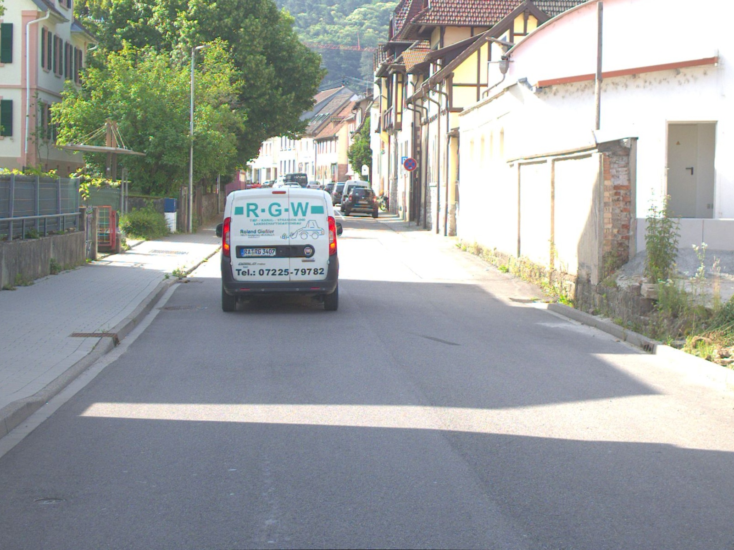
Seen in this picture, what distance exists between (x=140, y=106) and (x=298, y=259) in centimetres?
3253

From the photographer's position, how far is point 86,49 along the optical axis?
250 feet

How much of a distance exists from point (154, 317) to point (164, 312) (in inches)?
64.9

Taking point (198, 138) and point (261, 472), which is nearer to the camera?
point (261, 472)

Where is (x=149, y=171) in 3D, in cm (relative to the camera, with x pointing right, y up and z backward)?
(-758, 360, -5478)

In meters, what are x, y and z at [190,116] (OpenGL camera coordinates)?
(-6.18, 5.51, -54.83)

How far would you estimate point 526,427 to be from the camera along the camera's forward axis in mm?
12132

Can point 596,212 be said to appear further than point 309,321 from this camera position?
Yes

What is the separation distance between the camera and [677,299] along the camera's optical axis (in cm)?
1974

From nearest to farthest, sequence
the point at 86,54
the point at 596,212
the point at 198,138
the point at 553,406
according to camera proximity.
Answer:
1. the point at 553,406
2. the point at 596,212
3. the point at 198,138
4. the point at 86,54

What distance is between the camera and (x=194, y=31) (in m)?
67.3

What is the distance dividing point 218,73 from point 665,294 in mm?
46856

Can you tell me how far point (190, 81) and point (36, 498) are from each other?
4718cm

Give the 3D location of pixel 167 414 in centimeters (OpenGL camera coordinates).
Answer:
(-163, -113, -1282)

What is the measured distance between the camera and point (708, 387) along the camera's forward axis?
15.5 metres

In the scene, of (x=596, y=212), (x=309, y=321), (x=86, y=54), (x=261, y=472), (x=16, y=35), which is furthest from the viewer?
(x=86, y=54)

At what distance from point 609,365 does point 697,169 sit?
17.6m

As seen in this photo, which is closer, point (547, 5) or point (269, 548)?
point (269, 548)

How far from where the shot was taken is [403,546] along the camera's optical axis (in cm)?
769

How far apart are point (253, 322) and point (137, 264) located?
1292 centimetres

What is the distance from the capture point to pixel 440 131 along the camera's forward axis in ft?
226

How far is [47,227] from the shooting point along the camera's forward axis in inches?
1129

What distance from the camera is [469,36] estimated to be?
6087 centimetres
